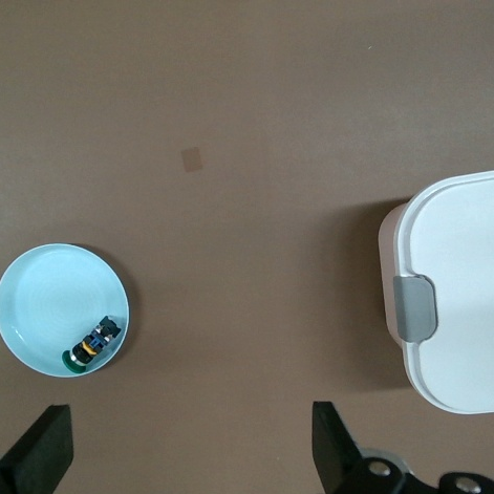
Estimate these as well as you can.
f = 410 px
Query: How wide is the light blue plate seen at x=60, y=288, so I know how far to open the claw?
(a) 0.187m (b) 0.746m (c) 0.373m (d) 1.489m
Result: (a) 0.187m
